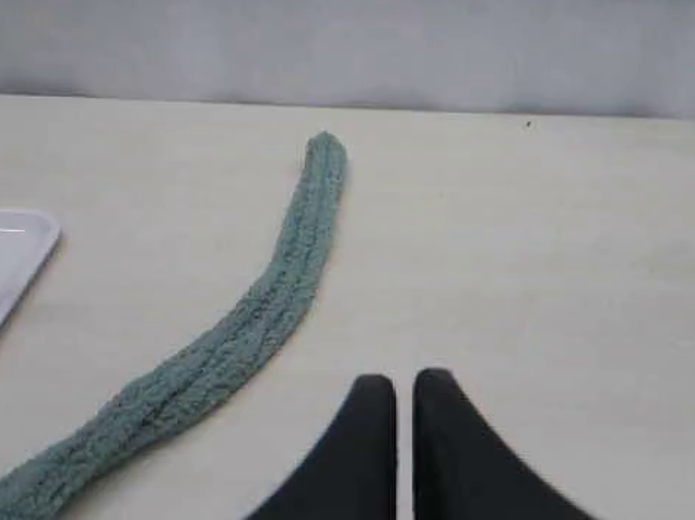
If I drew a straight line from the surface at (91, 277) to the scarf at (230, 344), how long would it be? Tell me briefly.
Roughly 4.6 inches in a straight line.
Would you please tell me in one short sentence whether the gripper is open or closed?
The gripper is nearly closed, with only a narrow gap showing.
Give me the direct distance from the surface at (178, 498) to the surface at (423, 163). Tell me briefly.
14.1 inches
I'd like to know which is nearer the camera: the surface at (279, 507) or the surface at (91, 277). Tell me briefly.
Going with the surface at (279, 507).
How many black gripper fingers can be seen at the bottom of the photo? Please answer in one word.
Two
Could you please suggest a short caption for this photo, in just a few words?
Fuzzy teal strip on a pale table
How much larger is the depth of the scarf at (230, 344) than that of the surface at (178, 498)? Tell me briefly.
The scarf at (230, 344) is 2.6 inches farther back.
